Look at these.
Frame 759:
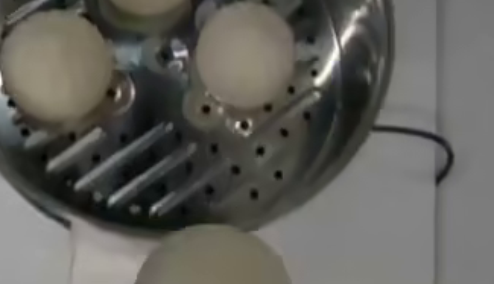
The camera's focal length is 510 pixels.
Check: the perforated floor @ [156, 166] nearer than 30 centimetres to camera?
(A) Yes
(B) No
(B) No
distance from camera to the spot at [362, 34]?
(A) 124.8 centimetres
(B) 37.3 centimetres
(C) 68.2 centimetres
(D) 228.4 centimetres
(B) 37.3 centimetres
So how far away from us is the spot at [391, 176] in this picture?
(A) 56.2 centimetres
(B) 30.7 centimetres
(A) 56.2 centimetres
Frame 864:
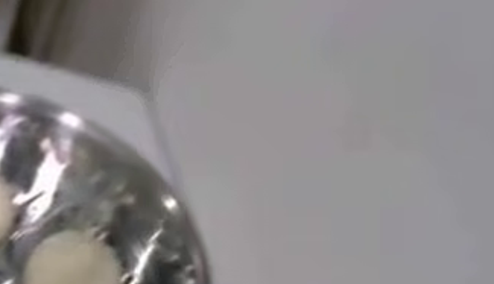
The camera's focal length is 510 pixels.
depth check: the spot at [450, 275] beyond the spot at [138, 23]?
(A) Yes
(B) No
(B) No
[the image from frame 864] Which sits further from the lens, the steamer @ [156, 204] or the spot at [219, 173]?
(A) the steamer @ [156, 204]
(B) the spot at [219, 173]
(B) the spot at [219, 173]
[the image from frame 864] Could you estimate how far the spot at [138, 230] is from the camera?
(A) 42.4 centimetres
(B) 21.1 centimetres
(A) 42.4 centimetres
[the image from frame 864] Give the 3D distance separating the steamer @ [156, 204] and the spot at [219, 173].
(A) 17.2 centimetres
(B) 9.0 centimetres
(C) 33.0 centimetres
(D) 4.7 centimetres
(C) 33.0 centimetres
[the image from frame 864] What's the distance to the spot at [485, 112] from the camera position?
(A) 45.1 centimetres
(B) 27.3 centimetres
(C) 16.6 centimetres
(A) 45.1 centimetres
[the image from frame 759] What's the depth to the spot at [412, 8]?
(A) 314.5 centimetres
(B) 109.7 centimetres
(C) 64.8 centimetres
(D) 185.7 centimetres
(C) 64.8 centimetres
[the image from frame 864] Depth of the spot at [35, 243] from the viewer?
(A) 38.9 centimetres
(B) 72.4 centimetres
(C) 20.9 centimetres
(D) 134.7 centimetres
(A) 38.9 centimetres
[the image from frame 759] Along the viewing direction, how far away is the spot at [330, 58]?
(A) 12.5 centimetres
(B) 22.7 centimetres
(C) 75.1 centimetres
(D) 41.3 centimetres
(D) 41.3 centimetres
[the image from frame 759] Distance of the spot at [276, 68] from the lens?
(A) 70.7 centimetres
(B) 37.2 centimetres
(B) 37.2 centimetres
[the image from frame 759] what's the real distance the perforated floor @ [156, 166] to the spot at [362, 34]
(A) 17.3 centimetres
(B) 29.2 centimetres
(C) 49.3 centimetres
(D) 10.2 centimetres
(A) 17.3 centimetres
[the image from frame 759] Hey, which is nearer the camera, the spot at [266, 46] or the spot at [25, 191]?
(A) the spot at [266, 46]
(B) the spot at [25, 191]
(B) the spot at [25, 191]
